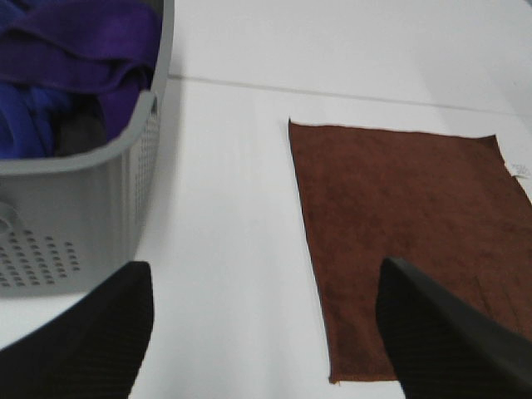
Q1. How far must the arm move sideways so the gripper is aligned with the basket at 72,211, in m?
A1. Left by 0.115 m.

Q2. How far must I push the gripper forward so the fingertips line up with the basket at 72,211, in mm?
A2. Around 128 mm.

